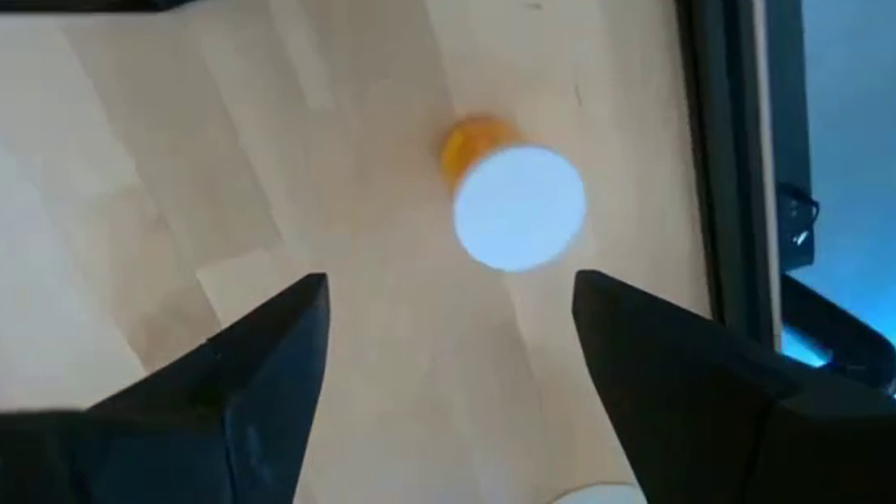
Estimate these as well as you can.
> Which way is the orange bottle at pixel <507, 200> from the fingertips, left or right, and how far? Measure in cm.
2.7 right
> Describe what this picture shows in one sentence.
Two dark gripper fingers reach over a pale wooden surface toward an orange container with a round white top.
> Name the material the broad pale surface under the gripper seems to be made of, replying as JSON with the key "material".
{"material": "wood"}
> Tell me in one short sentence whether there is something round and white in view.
Yes, there is something round and white in view.
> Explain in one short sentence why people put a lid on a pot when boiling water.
A lid keeps the heat in, so the water boils faster.
